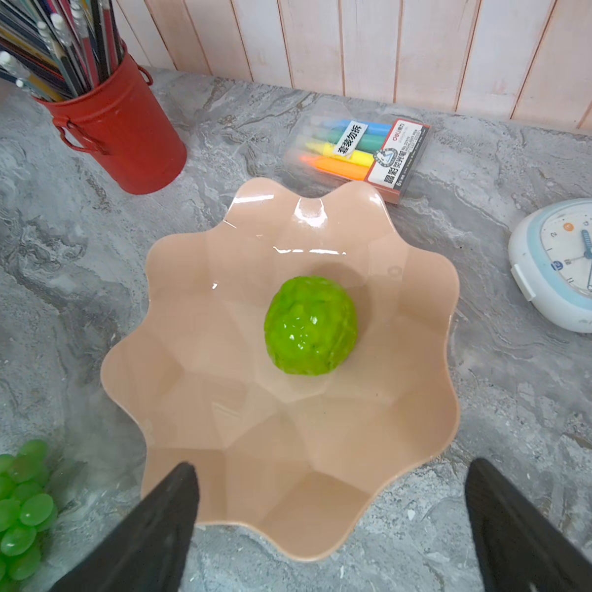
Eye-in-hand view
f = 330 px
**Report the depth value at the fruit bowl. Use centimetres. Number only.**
24.2

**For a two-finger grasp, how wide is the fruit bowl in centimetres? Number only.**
24.1

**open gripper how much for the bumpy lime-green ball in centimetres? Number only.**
6.6

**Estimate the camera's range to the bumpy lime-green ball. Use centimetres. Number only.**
22.3

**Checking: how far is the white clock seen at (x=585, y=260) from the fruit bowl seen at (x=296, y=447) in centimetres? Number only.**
25.4

